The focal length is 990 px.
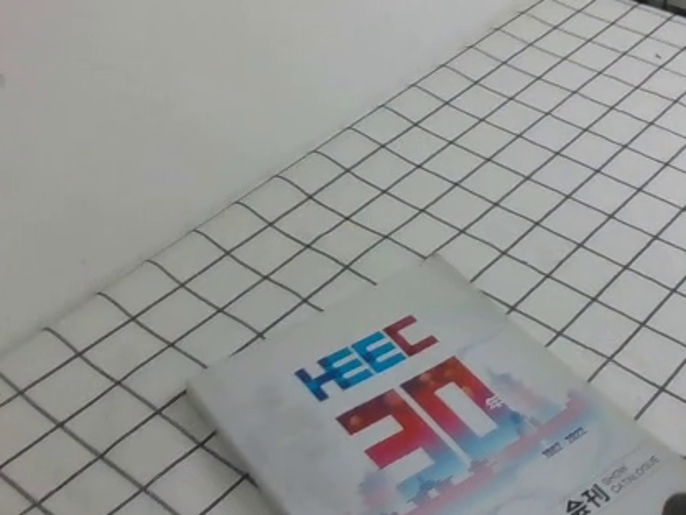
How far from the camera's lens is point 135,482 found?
0.592m

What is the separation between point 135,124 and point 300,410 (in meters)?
0.221

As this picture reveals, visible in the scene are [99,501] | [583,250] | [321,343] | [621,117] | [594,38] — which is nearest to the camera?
[99,501]

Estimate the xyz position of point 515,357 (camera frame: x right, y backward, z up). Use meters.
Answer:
(0.114, -0.653, -0.066)

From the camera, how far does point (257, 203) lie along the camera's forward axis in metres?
0.792

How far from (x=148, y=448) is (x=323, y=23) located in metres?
0.356

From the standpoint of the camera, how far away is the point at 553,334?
0.686 metres

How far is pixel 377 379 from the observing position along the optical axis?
0.637 metres

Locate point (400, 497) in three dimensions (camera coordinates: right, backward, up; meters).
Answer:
(0.033, -0.567, -0.139)

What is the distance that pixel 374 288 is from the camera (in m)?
0.705

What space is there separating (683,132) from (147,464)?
55.0 centimetres

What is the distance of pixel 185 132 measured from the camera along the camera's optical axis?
710mm

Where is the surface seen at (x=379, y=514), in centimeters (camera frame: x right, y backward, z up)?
(2.1, -55.9, -14.6)

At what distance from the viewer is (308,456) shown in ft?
1.939

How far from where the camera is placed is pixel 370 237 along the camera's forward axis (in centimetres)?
76.3

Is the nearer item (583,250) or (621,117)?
(583,250)

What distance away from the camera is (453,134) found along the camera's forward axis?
86.7cm

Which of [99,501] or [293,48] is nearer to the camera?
[99,501]

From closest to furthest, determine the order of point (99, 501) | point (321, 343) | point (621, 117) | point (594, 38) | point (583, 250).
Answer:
point (99, 501) → point (321, 343) → point (583, 250) → point (621, 117) → point (594, 38)

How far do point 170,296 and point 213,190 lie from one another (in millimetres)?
98

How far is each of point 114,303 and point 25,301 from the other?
0.211 ft

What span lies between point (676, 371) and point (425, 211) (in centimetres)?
23.1

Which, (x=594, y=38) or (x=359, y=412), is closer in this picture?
(x=359, y=412)
